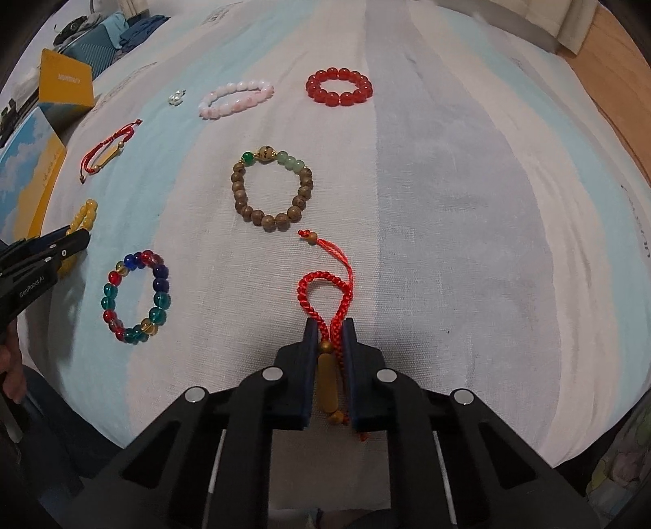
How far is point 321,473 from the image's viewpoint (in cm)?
9.5

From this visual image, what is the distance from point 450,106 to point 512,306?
8.31 inches

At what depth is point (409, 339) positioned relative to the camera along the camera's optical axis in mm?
122

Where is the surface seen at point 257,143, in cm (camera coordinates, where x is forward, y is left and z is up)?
(17.0, 5.8, 9.3)

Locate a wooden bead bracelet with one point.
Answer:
(273,189)

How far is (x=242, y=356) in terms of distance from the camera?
0.117 m

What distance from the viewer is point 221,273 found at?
133mm

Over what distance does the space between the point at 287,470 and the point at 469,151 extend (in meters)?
0.262

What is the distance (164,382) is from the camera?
0.108 metres

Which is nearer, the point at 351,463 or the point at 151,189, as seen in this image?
the point at 351,463

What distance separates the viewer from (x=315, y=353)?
92mm

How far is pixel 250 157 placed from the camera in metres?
0.158

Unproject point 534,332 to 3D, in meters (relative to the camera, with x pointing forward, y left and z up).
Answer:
(0.123, -0.134, -0.045)

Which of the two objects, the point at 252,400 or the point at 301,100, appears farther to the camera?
the point at 301,100

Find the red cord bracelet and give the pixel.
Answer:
(326,301)

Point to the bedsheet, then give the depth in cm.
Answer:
[468,244], 14.4 cm

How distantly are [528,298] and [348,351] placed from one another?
0.133 meters

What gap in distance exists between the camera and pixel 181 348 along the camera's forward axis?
0.116 meters

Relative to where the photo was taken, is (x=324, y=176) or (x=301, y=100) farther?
(x=301, y=100)

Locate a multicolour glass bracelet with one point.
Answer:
(136, 297)

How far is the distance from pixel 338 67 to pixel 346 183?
20.3 centimetres
